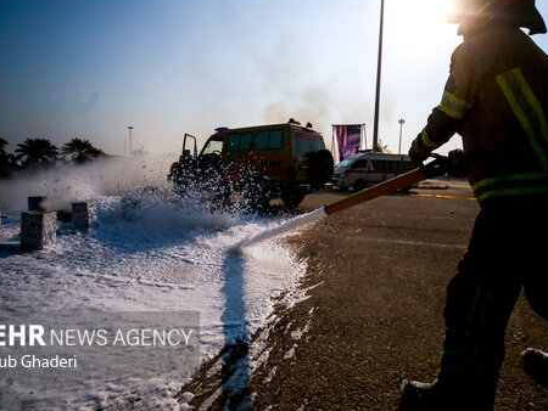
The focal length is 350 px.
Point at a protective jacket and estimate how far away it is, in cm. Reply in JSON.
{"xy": [507, 117], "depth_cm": 136.6}
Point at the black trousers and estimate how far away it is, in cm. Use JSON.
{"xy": [499, 285], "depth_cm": 133.8}
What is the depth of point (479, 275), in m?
1.373
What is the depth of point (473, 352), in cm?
135.0
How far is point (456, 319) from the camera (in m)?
1.400
